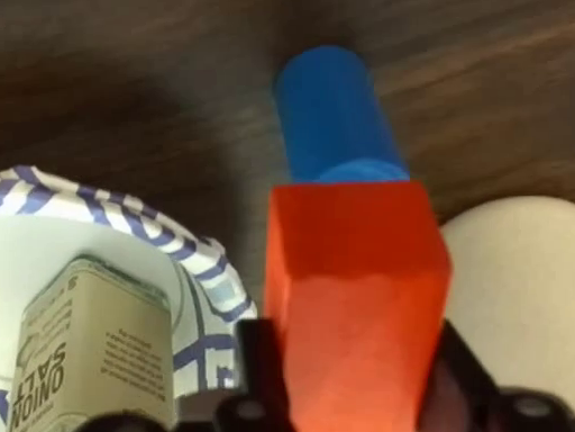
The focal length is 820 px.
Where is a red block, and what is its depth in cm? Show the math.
Pixel: (356, 268)
Opposite edges: (279, 334), (438, 334)
Span in the image = 438 - 279 = 159 px
Physical span ≈ 2.9 cm
Depth = focal length * physical span / span in the image = 820 * 2.9 / 159 = 15.0 cm
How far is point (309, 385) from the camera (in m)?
0.152
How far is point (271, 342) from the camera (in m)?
0.155
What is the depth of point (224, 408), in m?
0.128
